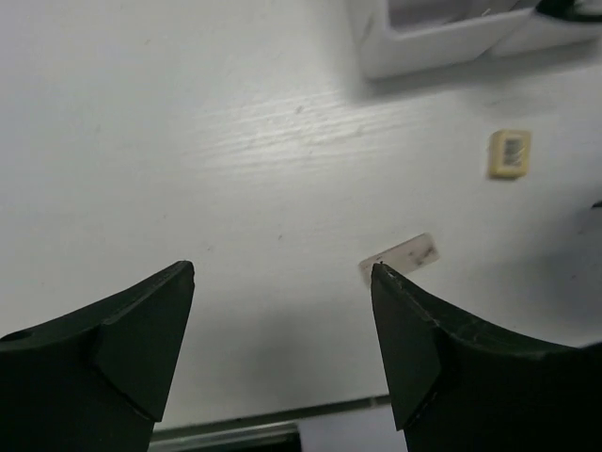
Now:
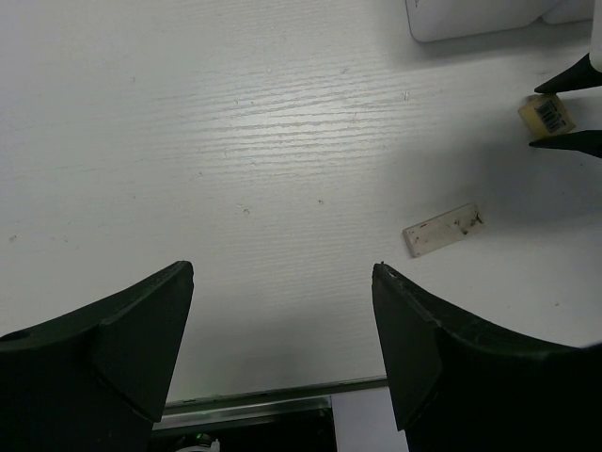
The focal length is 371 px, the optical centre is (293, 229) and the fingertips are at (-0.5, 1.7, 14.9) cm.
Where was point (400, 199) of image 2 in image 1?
[356, 232]
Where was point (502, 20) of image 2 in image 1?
[447, 58]
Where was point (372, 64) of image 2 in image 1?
[325, 103]
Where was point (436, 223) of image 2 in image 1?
[391, 255]
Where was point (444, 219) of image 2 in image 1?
[399, 251]
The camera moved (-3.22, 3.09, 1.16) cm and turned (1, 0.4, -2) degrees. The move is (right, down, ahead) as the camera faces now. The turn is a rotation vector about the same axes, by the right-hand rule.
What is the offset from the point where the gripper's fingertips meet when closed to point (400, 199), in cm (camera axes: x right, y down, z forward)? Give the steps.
In image 1: (356, 232)
Lens distortion: small
Without the rotation = (356, 232) rotated by (-1, -0.4, 2) degrees = (353, 241)
Shift in x = 353 - 400 = -47 px
Pixels from centre = 353 - 293 = 60 px
Depth = (focal length * move right - pixels from centre * move ahead) / shift = (371 * (-3.22) - 60 * 1.16) / (-47) = (-1194.62 - 69.6) / (-47) = -1264.22 / (-47) = 26.9 cm
Right of the camera = (x - centre x) * depth / focal length = (400 - 293) * 26.9 / 371 = 7.8 cm
Down from the camera = (y - centre y) * depth / focal length = (199 - 229) * 26.9 / 371 = -2.2 cm
Offset = (right, down, depth) - fingertips = (7.8, -2.2, 26.9) - (-0.5, 1.7, 14.9) = (8.3, -3.9, 12.0) cm
Between the fingers? no
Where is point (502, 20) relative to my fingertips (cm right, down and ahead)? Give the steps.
In image 1: (447, 58)
Lens distortion: small
Without the rotation = (447, 58) rotated by (-1, -0.4, 2) degrees = (448, 72)
Shift in x = 448 - 502 = -54 px
Pixels from centre = 448 - 293 = 155 px
Depth = (focal length * move right - pixels from centre * move ahead) / shift = (371 * (-3.22) - 155 * 1.16) / (-54) = (-1194.62 - 179.8) / (-54) = -1374.42 / (-54) = 25.5 cm
Right of the camera: about 14.6 cm
Down from the camera: about -14.7 cm
Offset = (right, down, depth) - fingertips = (14.6, -14.7, 25.5) - (-0.5, 1.7, 14.9) = (15.1, -16.4, 10.6) cm
Between the fingers? no
